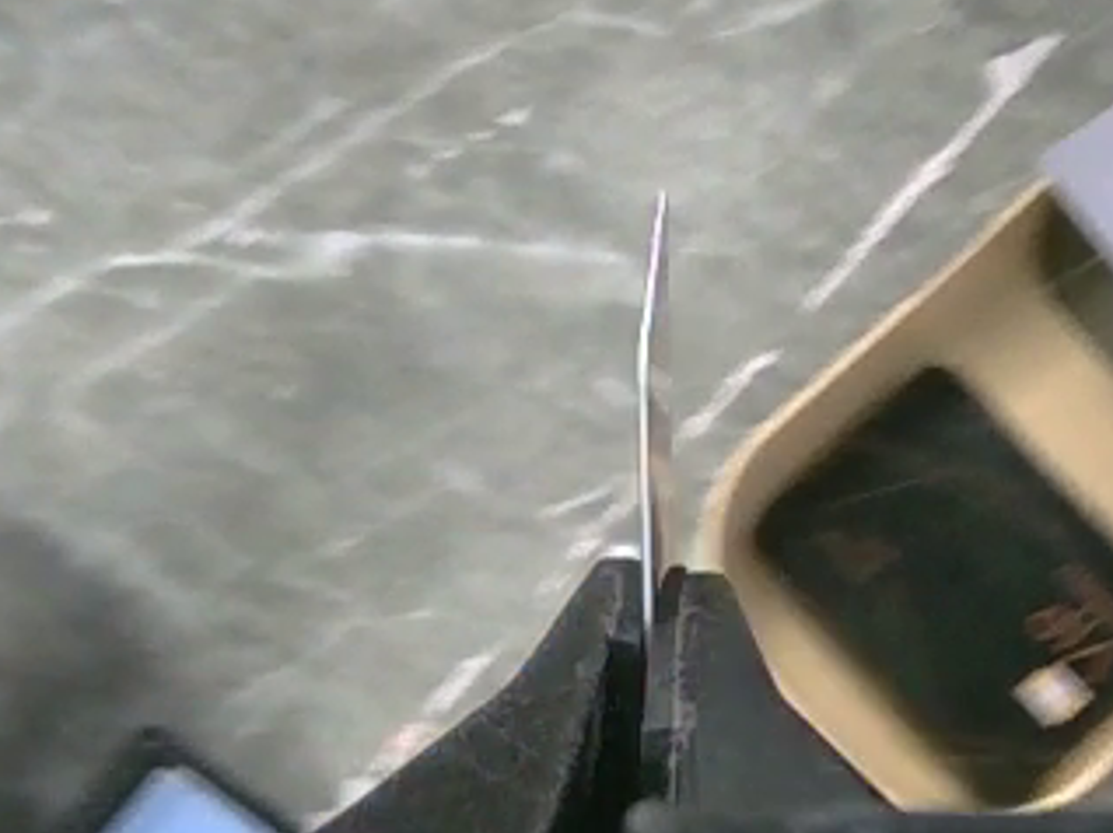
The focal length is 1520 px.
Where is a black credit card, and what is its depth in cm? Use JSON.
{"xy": [939, 551], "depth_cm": 35.0}
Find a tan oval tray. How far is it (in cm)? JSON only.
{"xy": [988, 330], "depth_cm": 37.0}
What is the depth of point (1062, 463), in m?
0.360
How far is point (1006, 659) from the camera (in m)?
0.340
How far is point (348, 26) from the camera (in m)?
0.438
